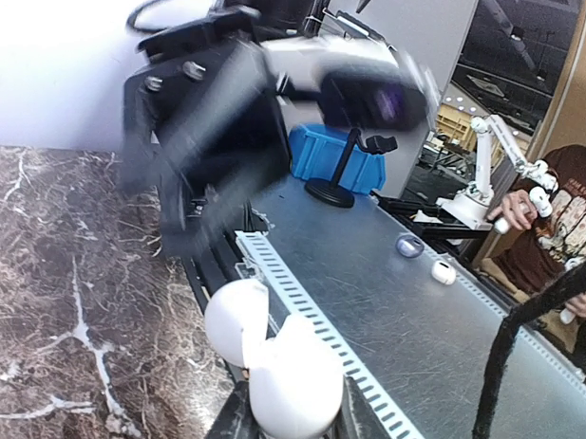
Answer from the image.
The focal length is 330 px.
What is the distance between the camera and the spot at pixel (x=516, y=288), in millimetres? 717 mm
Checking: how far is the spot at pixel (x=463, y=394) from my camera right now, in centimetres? 28.1 cm
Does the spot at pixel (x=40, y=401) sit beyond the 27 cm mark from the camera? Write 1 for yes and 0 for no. 0
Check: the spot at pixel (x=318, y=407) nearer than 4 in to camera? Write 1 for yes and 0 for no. 1
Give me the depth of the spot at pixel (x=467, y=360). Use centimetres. 33.4 cm
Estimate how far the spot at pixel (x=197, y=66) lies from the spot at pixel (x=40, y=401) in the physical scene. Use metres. 0.225 m
